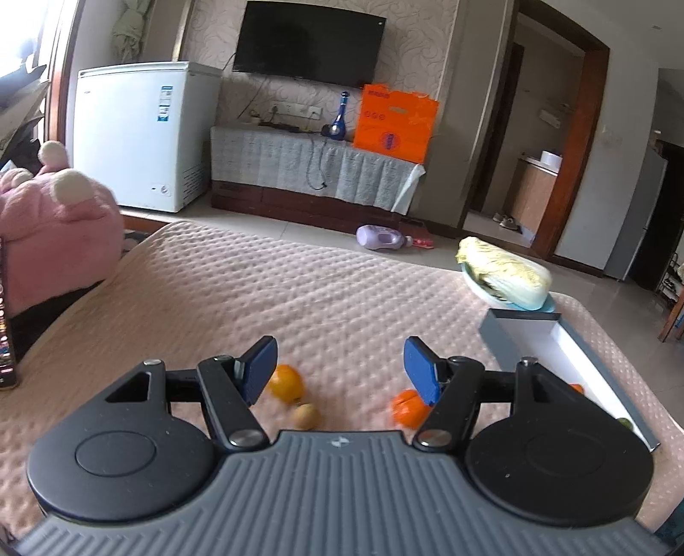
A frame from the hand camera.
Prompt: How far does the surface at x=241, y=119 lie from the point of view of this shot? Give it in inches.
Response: 76.8 inches

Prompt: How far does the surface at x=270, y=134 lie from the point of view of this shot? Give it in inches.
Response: 64.1 inches

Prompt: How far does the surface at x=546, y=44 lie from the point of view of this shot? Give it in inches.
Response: 95.0 inches

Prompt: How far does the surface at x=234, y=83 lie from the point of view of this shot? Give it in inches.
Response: 71.9 inches

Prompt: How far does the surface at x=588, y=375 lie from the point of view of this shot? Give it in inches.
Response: 14.3 inches

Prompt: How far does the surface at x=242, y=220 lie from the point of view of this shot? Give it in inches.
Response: 69.6 inches

